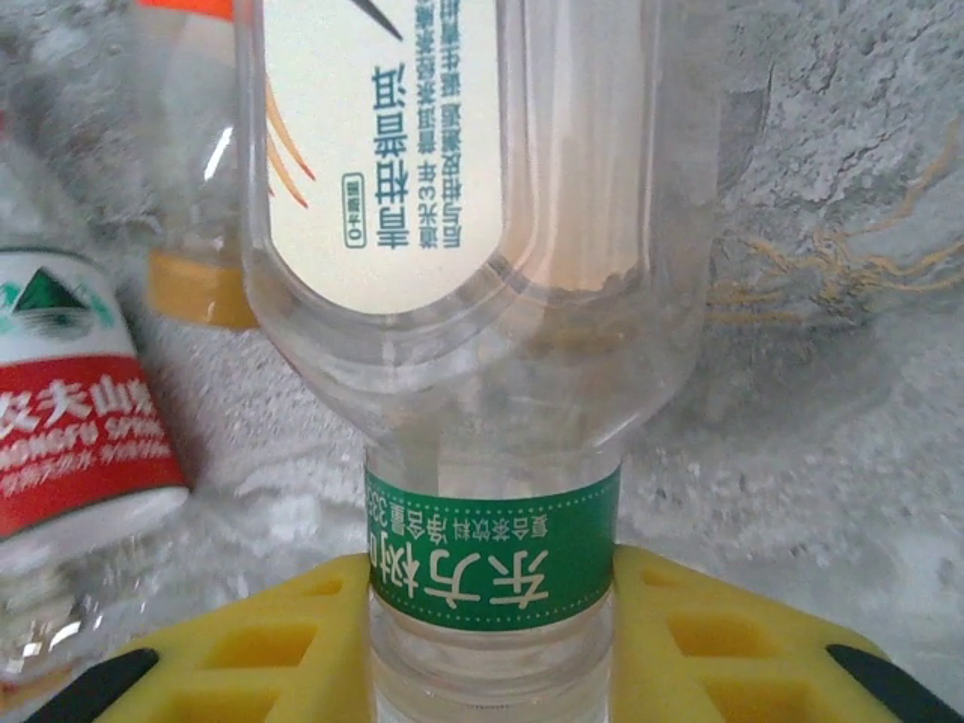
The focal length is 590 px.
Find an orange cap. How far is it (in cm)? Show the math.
Location: (196, 292)
Edges: (197, 322), (209, 263)
Size in pixels = sqrt((209 - 197)^2 + (322 - 263)^2) = 60 px
Actual size ≈ 1.6 cm
Depth = focal length * actual size / size in pixels = 590 * 1.6 / 60 = 15.7 cm
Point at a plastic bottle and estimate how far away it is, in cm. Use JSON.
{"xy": [479, 176], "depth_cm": 5.6}
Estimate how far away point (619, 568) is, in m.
0.084
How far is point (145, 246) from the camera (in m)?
0.225
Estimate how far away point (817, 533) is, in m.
0.127
